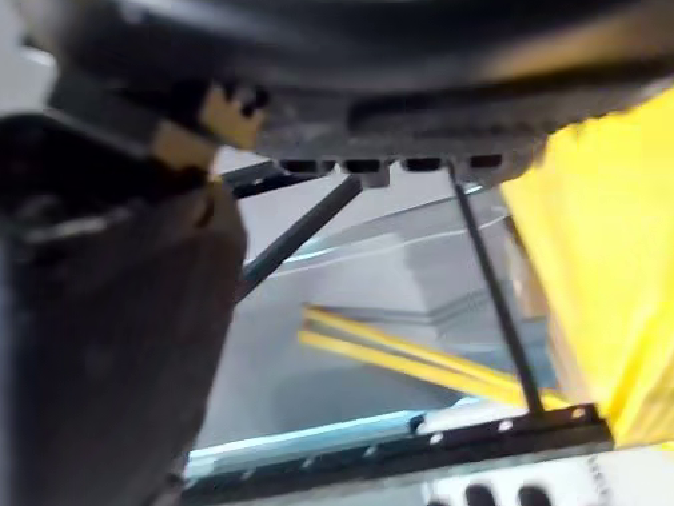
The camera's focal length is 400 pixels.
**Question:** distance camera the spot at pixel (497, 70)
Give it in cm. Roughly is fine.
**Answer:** 5 cm

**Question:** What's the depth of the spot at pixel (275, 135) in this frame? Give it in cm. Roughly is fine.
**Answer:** 7 cm

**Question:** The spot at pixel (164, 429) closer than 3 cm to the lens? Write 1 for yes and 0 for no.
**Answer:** 0

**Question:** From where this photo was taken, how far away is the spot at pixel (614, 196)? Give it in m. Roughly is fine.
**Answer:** 0.17 m

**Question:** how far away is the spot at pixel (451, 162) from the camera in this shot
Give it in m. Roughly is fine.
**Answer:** 0.09 m

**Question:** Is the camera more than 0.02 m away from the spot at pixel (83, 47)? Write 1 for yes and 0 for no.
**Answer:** 1

